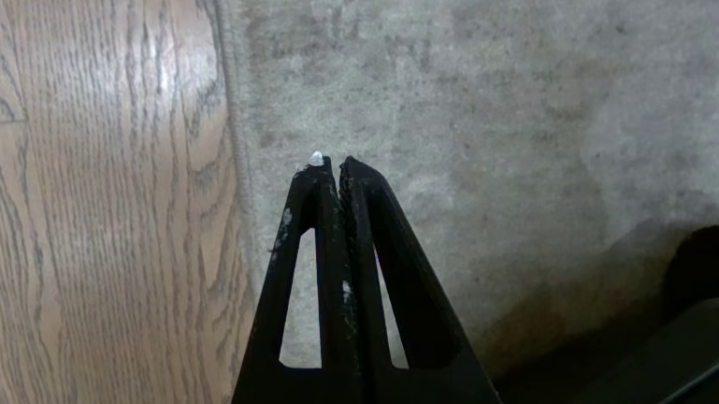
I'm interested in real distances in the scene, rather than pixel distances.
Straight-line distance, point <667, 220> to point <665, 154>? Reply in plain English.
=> Point <667, 220> and point <665, 154> are 53 millimetres apart.
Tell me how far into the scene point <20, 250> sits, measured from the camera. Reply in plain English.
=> Point <20, 250> sits 478 millimetres from the camera.
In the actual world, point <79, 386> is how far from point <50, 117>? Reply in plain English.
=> The Euclidean distance from point <79, 386> to point <50, 117> measures 232 millimetres.
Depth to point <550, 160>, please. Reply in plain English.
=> The estimated depth of point <550, 160> from the camera is 503 millimetres.
